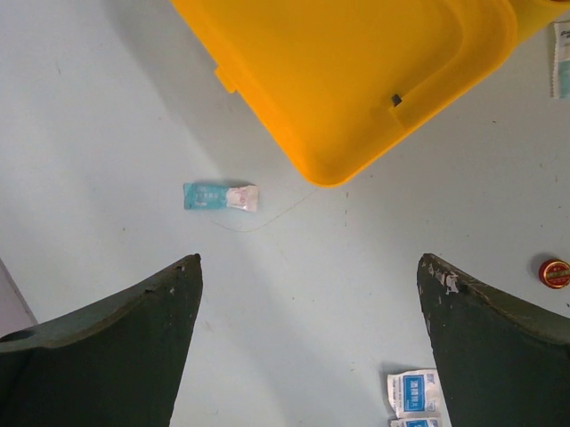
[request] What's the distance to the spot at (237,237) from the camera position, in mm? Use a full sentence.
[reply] From the viewpoint of this photo, the spot at (237,237) is 372 mm away.
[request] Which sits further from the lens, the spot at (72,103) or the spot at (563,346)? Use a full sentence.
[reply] In this photo, of the spot at (563,346) and the spot at (72,103), the more distant one is the spot at (72,103).
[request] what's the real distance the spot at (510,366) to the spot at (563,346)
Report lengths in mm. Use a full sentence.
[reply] The estimated distance from the spot at (563,346) to the spot at (510,366) is 19 mm.
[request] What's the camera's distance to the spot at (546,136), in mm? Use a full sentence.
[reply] The distance between the lens and the spot at (546,136) is 308 mm.
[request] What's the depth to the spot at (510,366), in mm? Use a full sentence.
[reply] Looking through the camera, the spot at (510,366) is about 76 mm away.
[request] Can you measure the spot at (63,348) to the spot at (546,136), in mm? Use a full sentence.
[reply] distance from the spot at (63,348) to the spot at (546,136) is roughly 365 mm
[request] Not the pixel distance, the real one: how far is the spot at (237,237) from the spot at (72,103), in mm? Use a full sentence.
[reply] From the spot at (237,237) to the spot at (72,103) it is 209 mm.
